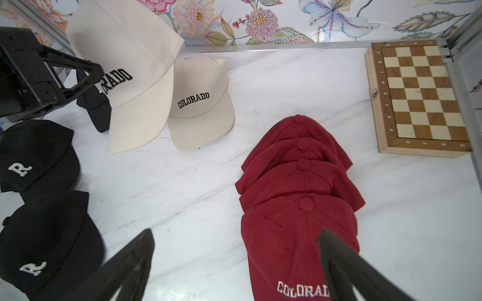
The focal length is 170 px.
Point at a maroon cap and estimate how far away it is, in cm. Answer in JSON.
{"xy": [295, 127], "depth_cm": 28.8}
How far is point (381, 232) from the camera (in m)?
0.293
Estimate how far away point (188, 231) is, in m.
0.352
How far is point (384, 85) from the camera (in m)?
0.349
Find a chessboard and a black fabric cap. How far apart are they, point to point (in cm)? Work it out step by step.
Chessboard: at (419, 121), depth ~ 31.3 cm
Black fabric cap: at (93, 100), depth ~ 48.8 cm
Gap across the image ~ 75.9 cm
Depth gap = 48.8 - 31.3 = 17.5 cm
Straight-line distance = sqrt(gap across the image**2 + depth gap**2) = sqrt(75.9**2 + 17.5**2) = 77.9 cm
